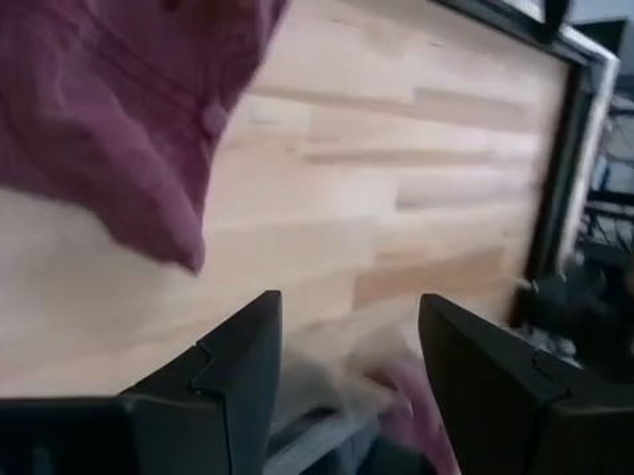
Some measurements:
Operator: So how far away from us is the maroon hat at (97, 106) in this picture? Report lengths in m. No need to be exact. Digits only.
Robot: 0.18
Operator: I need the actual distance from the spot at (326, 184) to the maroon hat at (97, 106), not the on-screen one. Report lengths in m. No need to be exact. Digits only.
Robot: 0.19
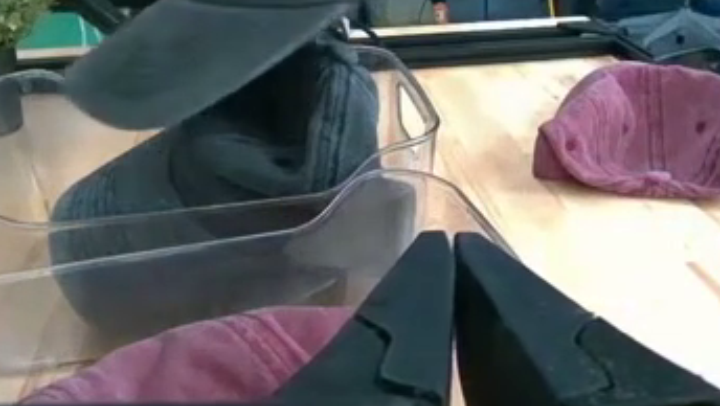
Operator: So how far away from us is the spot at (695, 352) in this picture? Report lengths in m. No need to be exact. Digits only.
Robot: 0.33
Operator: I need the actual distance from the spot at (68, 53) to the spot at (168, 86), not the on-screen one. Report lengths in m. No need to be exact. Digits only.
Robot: 0.58
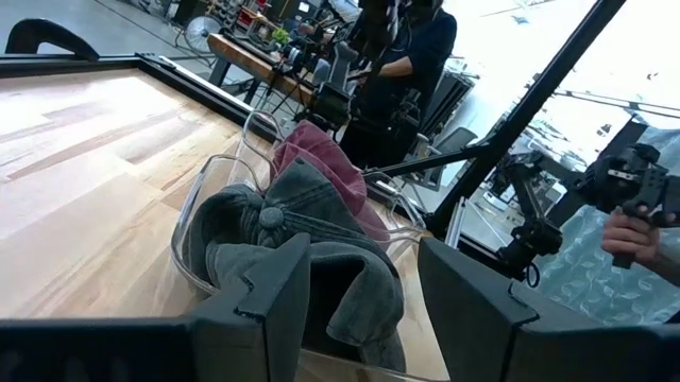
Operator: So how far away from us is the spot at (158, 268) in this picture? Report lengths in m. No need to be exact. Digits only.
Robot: 0.31
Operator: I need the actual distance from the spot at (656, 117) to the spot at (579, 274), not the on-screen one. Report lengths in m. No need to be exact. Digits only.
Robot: 2.04
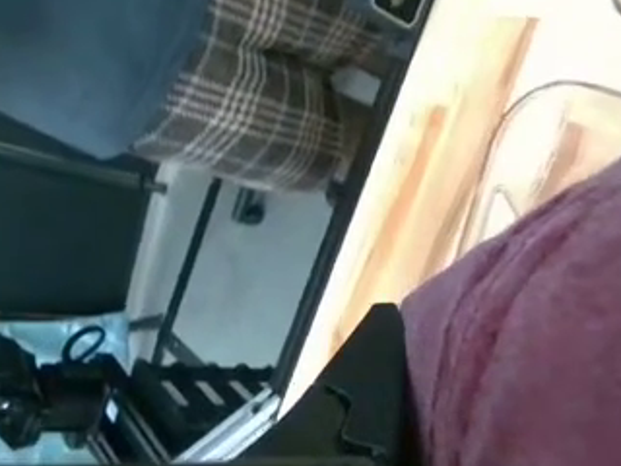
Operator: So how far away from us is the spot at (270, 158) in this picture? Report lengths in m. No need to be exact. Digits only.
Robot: 0.95
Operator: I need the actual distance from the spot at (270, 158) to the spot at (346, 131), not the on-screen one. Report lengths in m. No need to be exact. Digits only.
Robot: 0.14
